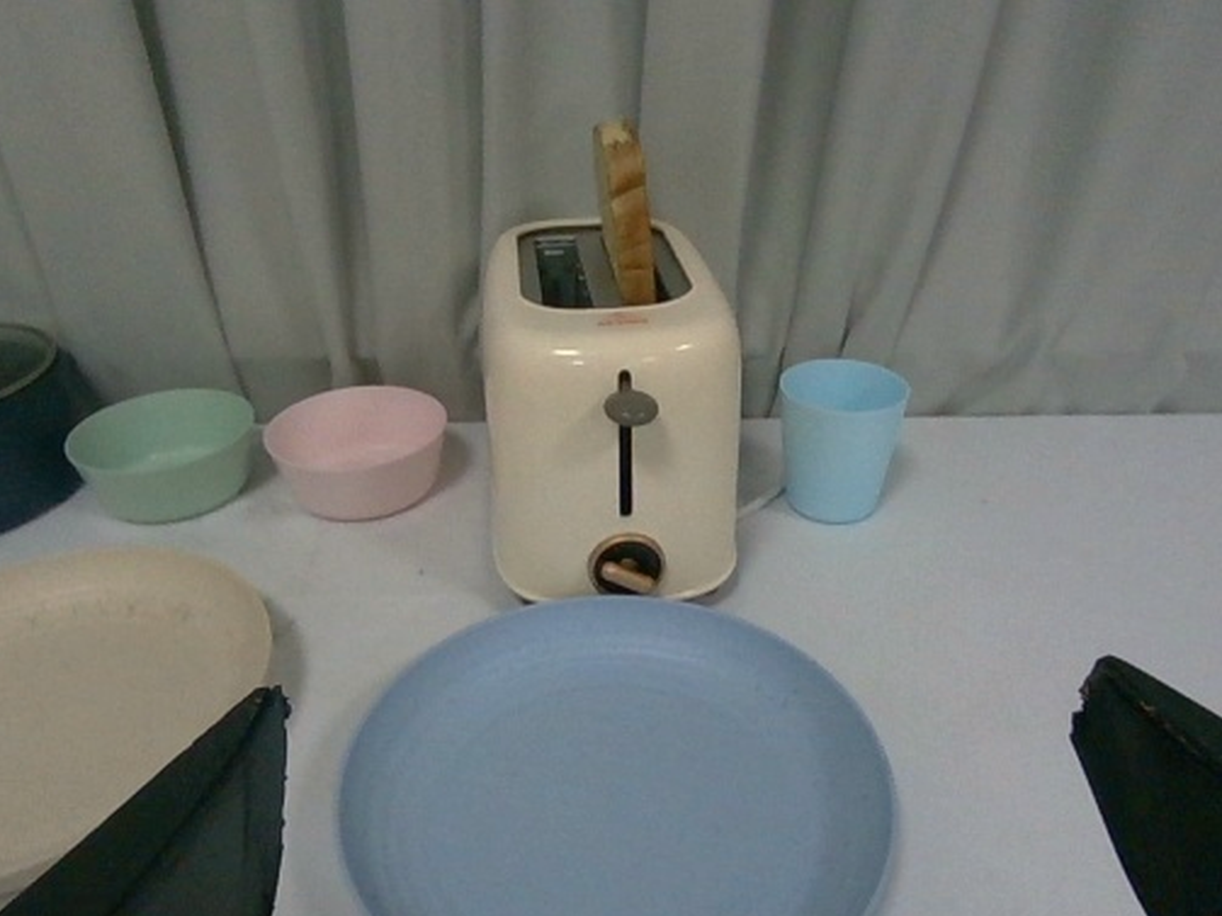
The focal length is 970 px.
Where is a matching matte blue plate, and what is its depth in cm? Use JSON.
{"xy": [613, 810], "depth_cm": 40.8}
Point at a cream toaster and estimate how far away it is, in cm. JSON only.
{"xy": [613, 428], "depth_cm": 46.5}
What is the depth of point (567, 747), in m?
0.439
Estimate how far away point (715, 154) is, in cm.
59.3
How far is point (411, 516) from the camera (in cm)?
62.5
